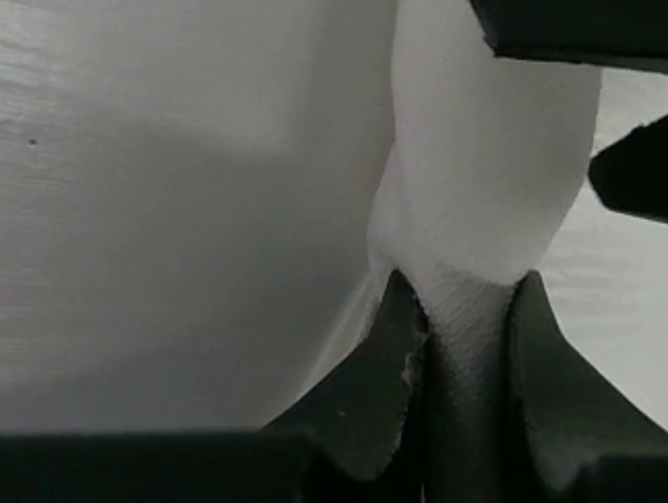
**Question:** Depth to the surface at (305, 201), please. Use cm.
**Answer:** 14.0 cm

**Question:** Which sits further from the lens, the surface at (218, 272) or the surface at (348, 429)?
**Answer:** The surface at (218, 272)

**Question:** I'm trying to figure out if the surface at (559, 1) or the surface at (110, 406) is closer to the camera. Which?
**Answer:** The surface at (559, 1)

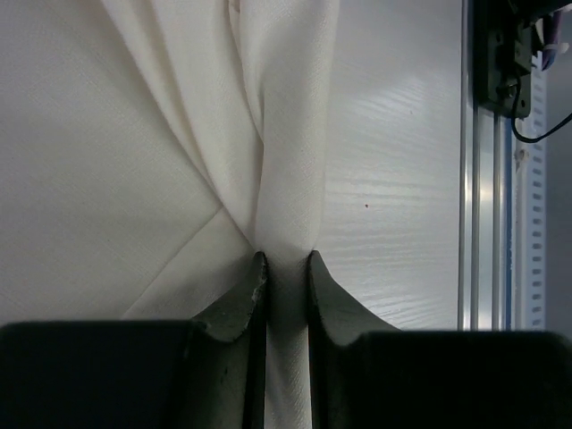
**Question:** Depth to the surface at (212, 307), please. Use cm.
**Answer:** 9.1 cm

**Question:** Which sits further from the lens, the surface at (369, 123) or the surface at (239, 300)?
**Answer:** The surface at (369, 123)

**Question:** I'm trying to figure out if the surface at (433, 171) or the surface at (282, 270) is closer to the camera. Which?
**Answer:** The surface at (282, 270)

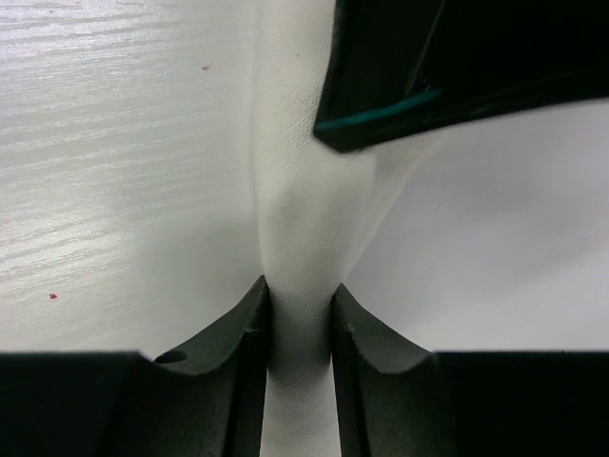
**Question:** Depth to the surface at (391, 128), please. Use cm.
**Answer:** 10.1 cm

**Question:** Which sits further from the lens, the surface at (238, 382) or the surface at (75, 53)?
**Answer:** The surface at (75, 53)

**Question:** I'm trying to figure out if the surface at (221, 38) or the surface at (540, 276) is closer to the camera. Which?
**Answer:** The surface at (221, 38)

